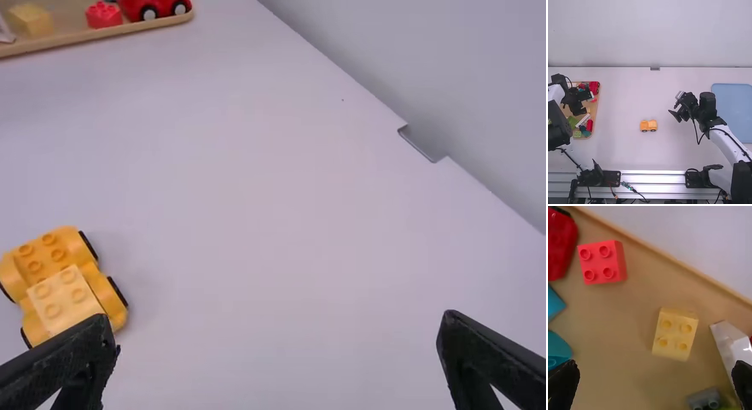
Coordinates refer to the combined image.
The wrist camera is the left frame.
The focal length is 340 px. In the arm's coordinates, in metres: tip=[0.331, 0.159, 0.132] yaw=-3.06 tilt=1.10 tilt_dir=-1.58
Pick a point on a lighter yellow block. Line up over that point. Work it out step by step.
Lighter yellow block: at (64, 301)
Where the gripper would land: (235, 405)
Gap right in the picture ~ -0.114 m
Gap up in the picture ~ 0.051 m
Picture right, in the arm's axes = (cos(yaw), sin(yaw)) = (cos(-3.06), sin(-3.06)) = (-0.997, -0.082)
Picture up, in the arm's axes = (-sin(yaw), cos(yaw)) = (0.082, -0.997)
Move = gap right * picture right + gap up * picture up = -0.114 * (-0.997, -0.082) + 0.051 * (0.082, -0.997) = (0.118, -0.041) m
Goal = tip + move = (0.331, 0.159) + (0.118, -0.041) = (0.449, 0.118) m
Distance to move = sqrt(0.118**2 + (-0.041)**2) = 0.125 m
Lined up before moving (within 0.02 m)? 0.125 >= 0.02, so no
